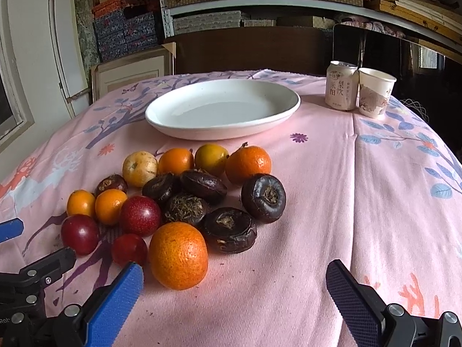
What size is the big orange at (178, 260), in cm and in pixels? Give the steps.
Actual span ≈ 4.5 cm
Edge pixels: (172, 222), (183, 290)
Span in pixels = √((183 − 172)² + (290 − 222)²) = 69 px
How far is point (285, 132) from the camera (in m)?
0.315
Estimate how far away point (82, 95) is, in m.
1.196
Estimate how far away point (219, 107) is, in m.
0.392
